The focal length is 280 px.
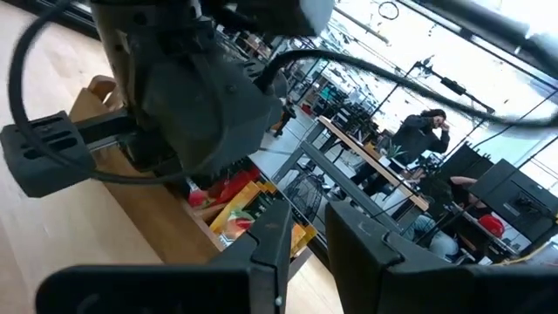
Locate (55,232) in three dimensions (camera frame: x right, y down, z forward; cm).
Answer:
(-15.0, 4.9, 18.4)

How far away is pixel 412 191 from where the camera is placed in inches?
93.08

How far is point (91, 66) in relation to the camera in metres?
0.402

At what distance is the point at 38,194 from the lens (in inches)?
5.67

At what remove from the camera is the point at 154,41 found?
14.7cm

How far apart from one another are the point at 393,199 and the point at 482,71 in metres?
1.922

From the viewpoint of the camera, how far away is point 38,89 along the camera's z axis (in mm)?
289

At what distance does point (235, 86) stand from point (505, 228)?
2.888 metres

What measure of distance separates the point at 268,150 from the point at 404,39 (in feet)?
7.443

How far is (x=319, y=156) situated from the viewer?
9.013ft

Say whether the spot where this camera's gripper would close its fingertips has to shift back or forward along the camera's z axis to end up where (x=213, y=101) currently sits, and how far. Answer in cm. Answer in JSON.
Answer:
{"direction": "forward", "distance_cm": 3.8}

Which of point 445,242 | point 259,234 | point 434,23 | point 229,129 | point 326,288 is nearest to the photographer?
point 259,234

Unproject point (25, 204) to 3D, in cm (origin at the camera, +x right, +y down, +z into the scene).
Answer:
(-17.2, 3.1, 18.7)

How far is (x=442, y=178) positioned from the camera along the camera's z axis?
2650mm

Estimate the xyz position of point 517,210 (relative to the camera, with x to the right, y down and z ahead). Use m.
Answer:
(1.878, 0.418, 2.215)

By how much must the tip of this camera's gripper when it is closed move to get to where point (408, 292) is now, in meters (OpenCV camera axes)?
(0.012, 0.005, -0.060)

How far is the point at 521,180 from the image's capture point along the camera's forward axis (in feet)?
7.259

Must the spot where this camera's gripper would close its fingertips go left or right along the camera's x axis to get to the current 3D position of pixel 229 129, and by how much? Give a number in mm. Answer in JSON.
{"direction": "left", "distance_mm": 37}

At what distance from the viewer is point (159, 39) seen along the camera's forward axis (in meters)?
0.148

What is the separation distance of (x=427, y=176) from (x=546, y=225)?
90.6cm

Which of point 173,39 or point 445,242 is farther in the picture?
point 445,242

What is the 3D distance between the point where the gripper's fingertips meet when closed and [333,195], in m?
2.828

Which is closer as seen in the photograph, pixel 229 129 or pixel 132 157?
pixel 229 129

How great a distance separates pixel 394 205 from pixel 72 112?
2.737 metres

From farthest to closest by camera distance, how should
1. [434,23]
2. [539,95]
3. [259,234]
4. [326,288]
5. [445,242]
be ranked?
[434,23]
[539,95]
[445,242]
[326,288]
[259,234]

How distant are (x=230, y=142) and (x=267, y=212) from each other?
7.0 centimetres
